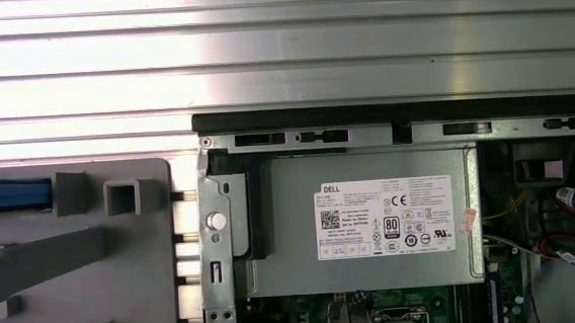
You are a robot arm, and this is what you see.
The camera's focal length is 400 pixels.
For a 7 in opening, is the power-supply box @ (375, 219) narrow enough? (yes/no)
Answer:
Yes.
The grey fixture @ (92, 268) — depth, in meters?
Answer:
0.37 m.
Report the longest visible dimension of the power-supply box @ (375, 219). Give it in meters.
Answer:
0.12 m.
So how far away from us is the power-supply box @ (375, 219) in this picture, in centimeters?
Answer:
22 cm.
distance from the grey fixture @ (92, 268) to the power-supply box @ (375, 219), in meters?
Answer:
0.29 m.
